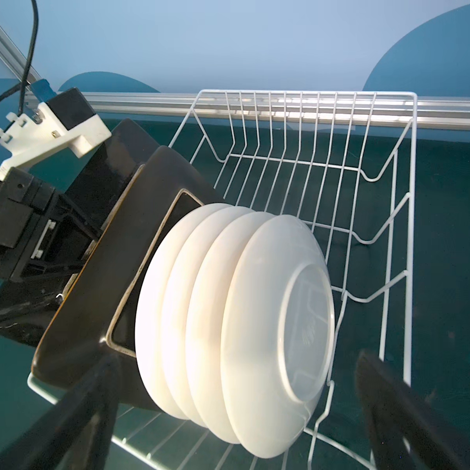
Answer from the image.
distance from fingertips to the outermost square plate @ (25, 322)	196 millimeters.
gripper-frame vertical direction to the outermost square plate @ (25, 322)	Down.
